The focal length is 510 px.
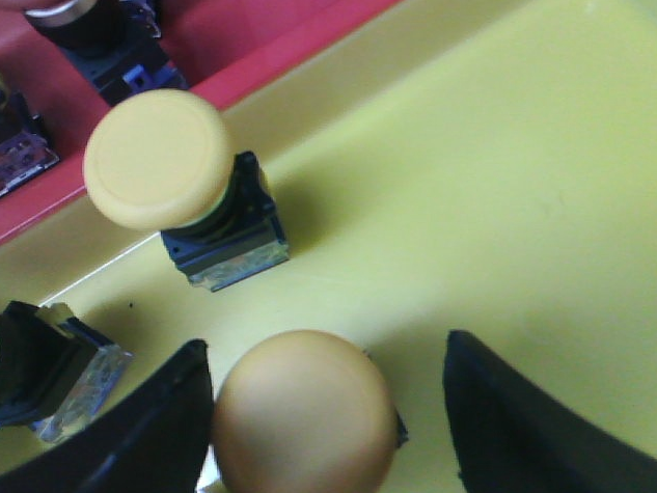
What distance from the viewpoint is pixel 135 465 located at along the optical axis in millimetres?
73

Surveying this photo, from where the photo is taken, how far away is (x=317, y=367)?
0.11 meters

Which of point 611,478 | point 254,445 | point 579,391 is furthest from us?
point 579,391

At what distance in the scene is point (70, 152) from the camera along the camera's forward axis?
0.22 meters

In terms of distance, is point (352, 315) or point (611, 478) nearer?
point (611, 478)

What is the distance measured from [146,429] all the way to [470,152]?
0.16 metres

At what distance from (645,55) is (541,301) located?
111 mm

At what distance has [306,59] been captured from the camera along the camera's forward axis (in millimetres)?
186

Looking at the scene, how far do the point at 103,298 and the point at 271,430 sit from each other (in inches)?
4.84

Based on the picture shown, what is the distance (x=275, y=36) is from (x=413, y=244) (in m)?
0.11

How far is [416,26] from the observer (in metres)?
0.20

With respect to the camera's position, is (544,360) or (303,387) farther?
(544,360)

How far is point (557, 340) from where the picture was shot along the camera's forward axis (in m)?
0.17

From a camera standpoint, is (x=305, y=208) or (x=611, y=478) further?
(x=305, y=208)

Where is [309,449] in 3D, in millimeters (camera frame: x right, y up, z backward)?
(-4, -40, -103)

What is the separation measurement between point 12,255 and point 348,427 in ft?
0.47

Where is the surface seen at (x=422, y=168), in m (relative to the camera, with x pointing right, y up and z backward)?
(0.037, 0.031, -0.202)

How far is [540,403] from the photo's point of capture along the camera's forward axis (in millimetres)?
84

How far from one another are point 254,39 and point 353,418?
7.15 inches

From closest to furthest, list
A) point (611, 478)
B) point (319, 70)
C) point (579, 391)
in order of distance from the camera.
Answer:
point (611, 478), point (579, 391), point (319, 70)

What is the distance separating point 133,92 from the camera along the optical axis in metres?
0.19

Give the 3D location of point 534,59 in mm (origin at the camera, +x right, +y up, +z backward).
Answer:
(84, 76, -210)

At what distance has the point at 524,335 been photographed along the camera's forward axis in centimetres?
17.7
